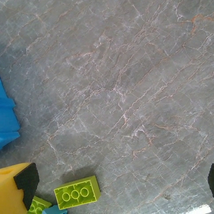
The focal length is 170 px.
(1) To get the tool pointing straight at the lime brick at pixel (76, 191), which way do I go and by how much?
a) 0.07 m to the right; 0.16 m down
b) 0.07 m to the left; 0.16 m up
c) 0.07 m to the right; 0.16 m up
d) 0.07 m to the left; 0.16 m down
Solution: d
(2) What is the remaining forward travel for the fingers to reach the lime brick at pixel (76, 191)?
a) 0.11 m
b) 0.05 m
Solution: a
